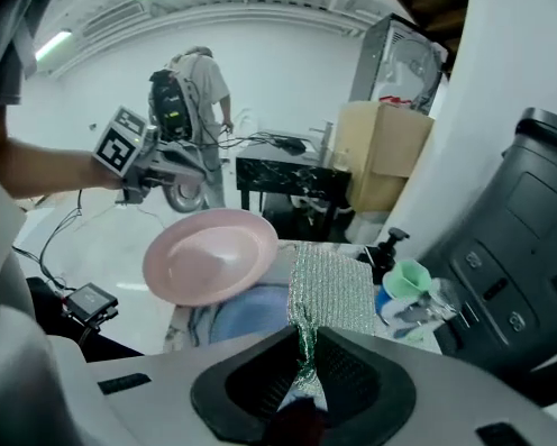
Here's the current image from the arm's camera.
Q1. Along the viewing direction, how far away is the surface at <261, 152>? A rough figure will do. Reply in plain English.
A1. The picture puts the surface at <261, 152> at a depth of 80 centimeters.

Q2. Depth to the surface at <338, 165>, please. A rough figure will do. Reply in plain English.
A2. From where the picture was taken, the surface at <338, 165> is about 71 centimeters away.

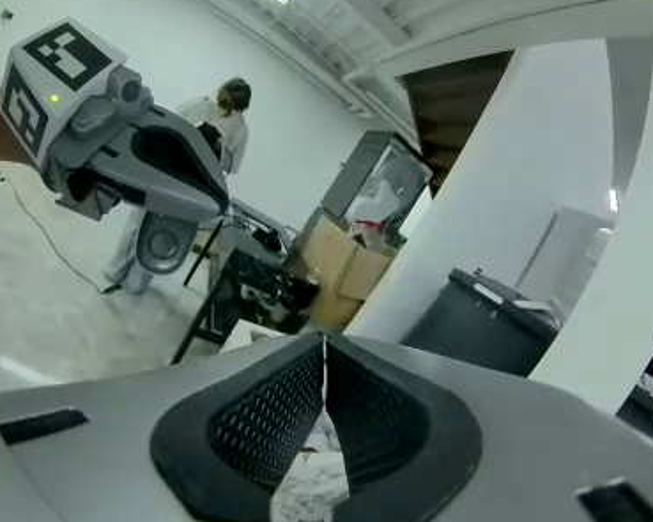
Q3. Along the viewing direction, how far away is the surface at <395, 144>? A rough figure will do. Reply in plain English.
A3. The picture puts the surface at <395, 144> at a depth of 191 centimeters.

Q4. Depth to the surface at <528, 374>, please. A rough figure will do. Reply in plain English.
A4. From where the picture was taken, the surface at <528, 374> is about 81 centimeters away.

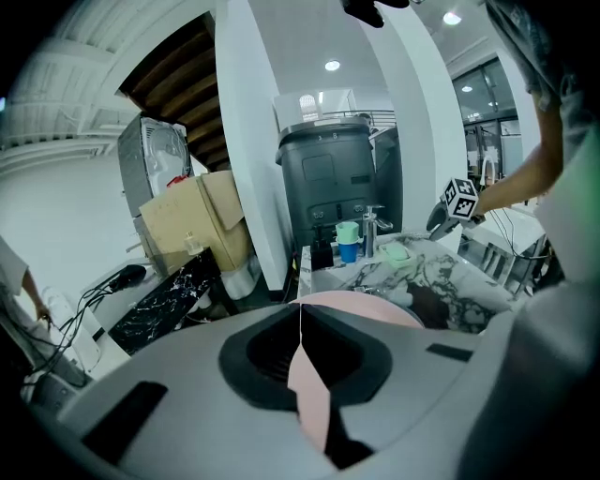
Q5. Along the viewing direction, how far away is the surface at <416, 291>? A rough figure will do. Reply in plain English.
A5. The picture puts the surface at <416, 291> at a depth of 37 centimeters.

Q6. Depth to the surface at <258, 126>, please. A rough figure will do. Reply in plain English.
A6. From where the picture was taken, the surface at <258, 126> is about 80 centimeters away.

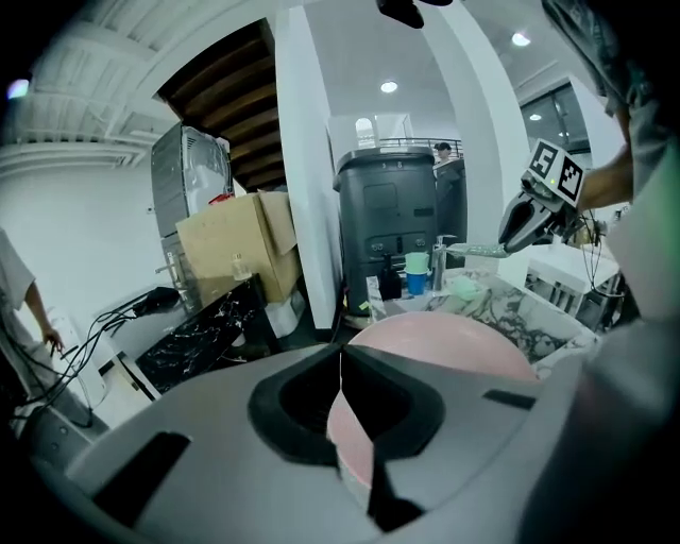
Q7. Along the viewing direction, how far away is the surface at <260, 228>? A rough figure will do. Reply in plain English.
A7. The picture puts the surface at <260, 228> at a depth of 56 centimeters.

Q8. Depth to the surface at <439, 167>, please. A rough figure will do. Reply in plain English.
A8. From where the picture was taken, the surface at <439, 167> is about 91 centimeters away.

